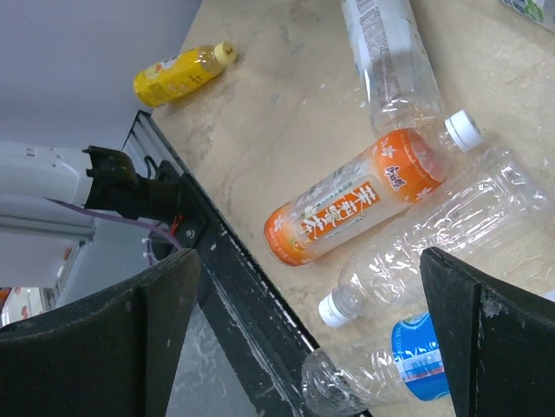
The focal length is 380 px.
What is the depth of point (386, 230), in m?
0.31
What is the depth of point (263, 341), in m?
0.44
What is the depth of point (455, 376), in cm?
11.4
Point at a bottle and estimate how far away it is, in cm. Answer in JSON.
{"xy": [179, 74], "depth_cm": 59.5}
